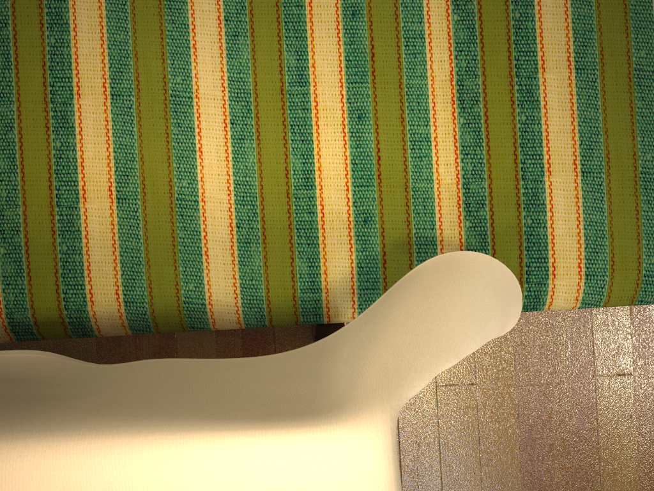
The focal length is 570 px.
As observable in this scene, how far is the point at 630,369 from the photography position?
127 centimetres

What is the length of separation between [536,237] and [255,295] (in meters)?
0.47

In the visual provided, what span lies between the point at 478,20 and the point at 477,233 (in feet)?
1.15

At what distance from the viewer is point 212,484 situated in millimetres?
513

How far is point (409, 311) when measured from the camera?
661 mm

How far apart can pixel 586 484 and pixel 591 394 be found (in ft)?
0.66

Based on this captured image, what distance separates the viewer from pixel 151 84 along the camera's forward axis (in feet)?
3.03

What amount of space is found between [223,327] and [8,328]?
0.36 meters

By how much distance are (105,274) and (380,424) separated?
59 cm

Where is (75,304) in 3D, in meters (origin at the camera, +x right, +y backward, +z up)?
(-0.41, -0.93, -0.10)

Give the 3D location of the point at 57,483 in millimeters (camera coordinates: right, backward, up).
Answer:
(-244, -513, -215)

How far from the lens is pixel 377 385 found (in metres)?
0.56

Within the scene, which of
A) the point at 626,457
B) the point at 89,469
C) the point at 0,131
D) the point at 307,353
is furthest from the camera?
the point at 626,457

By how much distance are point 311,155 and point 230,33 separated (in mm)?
239

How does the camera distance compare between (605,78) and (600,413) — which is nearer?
(605,78)

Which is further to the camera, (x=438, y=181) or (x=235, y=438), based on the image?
(x=438, y=181)

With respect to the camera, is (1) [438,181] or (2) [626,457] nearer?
(1) [438,181]

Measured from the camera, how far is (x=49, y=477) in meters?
0.51

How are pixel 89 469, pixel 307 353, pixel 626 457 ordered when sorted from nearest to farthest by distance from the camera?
1. pixel 89 469
2. pixel 307 353
3. pixel 626 457

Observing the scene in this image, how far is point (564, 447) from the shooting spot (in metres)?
1.27

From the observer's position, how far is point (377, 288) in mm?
933

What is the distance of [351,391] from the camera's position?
22.2 inches

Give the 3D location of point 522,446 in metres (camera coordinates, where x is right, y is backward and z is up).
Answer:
(0.44, -1.27, -0.45)
